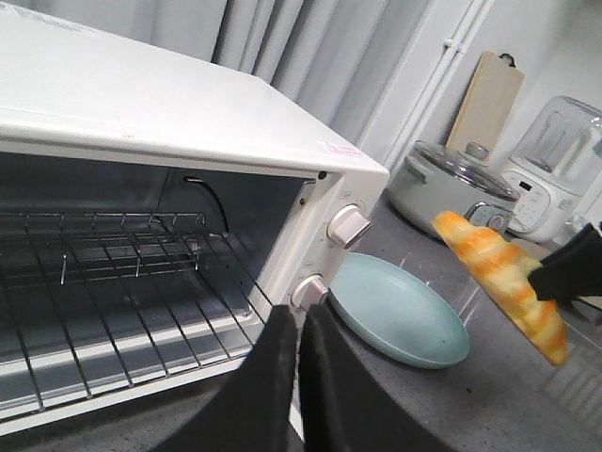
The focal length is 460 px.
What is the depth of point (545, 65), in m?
1.349
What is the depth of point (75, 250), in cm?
42.2
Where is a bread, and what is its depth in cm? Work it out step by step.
Location: (499, 264)
Opposite edges: (491, 296), (534, 260)
Size in the image = sqrt((534 - 491)^2 + (296 - 260)^2) = 56 px
Physical size: about 4.8 cm
Depth = focal length * physical size / size in the image = 460 * 4.8 / 56 = 39.4 cm
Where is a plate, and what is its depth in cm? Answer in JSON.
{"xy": [389, 308], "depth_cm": 57.6}
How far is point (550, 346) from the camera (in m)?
0.371
